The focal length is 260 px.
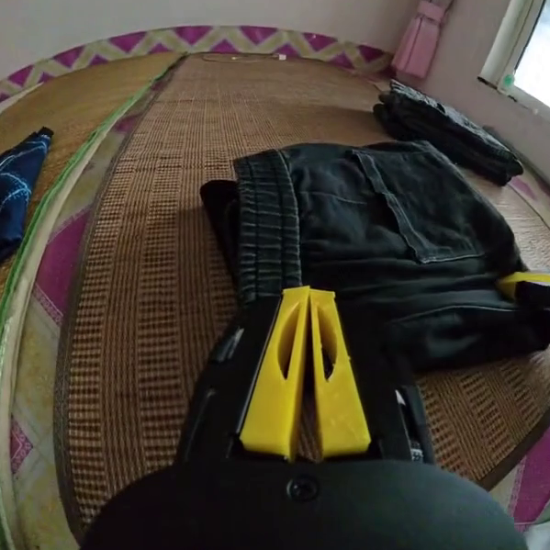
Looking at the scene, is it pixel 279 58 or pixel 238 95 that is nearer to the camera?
pixel 238 95

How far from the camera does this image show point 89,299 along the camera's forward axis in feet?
0.69

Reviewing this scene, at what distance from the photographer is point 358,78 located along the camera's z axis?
1.18 metres

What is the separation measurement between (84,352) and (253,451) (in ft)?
0.65

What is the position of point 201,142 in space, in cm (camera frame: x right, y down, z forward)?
(-12.9, -22.3, 40.5)

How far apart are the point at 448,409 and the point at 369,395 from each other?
0.19 metres

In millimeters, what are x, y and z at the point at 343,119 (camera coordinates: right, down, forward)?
(164, -400, 584)

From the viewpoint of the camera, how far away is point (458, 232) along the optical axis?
26.0 centimetres

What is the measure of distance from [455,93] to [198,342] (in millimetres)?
1945

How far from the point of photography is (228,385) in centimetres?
7.7

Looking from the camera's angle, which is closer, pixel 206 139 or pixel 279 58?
pixel 206 139

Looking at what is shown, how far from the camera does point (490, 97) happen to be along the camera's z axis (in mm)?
945

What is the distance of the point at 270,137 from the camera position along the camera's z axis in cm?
44.4

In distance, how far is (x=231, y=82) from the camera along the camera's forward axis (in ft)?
2.41

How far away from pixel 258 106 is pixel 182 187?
398 millimetres

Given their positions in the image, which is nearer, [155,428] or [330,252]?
[155,428]

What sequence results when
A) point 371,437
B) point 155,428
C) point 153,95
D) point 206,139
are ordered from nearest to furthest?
point 371,437, point 155,428, point 206,139, point 153,95

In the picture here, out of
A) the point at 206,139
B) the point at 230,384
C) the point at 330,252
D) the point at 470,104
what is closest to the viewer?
the point at 230,384

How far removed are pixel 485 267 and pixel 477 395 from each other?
5.80 inches

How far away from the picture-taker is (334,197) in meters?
0.26

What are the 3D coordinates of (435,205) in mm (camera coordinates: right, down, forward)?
(198, -91, 279)

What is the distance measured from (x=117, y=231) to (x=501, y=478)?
46.8cm

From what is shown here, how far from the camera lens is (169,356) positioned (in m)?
0.19
